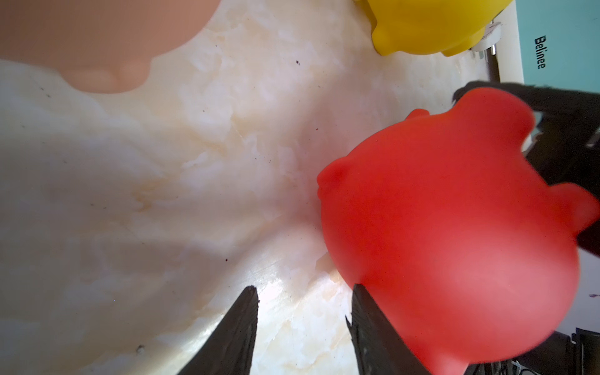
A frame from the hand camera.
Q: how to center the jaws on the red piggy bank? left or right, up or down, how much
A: 5.5 centimeters to the right; 3.7 centimeters up
